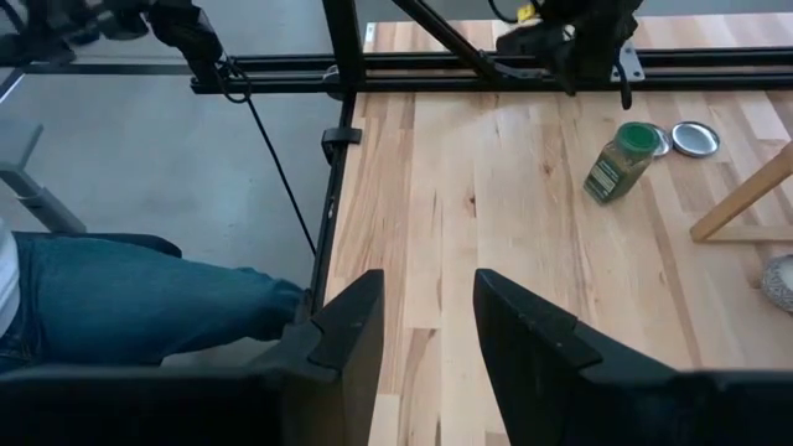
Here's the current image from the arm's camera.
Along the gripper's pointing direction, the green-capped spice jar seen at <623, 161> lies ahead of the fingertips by 35 centimeters.
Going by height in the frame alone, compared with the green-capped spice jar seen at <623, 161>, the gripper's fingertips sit lower.
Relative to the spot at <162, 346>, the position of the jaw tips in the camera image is higher.
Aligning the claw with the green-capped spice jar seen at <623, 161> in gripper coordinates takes 25 centimeters to the right and 4 centimeters down.
